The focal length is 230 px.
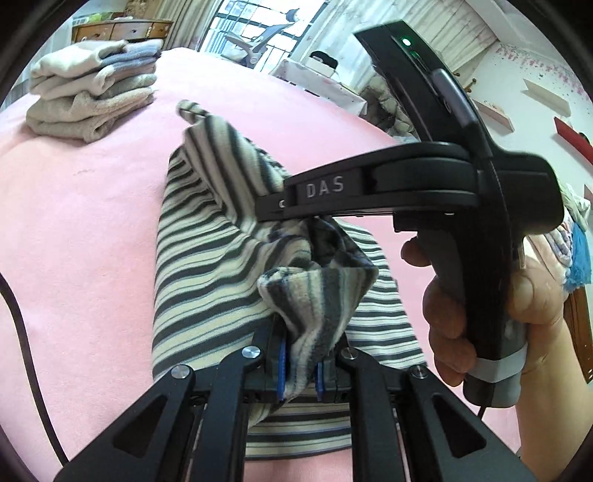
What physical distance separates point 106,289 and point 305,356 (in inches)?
6.64

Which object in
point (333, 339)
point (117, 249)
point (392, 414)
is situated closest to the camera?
point (392, 414)

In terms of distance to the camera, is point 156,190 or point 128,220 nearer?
point 128,220

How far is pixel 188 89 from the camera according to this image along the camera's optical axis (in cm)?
43.6

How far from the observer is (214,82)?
1.788ft

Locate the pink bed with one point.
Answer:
(74, 223)

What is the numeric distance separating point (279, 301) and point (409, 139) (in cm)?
205.9

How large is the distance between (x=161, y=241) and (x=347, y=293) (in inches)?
6.73

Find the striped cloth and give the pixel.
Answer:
(208, 260)

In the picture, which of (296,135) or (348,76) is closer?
(296,135)

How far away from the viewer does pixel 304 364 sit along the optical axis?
8.2cm

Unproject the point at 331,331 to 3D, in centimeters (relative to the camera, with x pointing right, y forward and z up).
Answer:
(1.4, 8.5, -3.2)

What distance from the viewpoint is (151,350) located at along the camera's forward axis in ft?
0.44

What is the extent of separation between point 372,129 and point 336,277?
53.32 inches

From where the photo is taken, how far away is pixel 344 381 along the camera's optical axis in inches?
2.69

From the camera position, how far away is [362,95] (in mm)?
1652

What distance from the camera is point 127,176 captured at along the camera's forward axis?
0.21 meters

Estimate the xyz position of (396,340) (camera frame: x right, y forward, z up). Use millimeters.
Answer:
(104, 207, -93)

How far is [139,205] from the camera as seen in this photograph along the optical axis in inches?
7.86
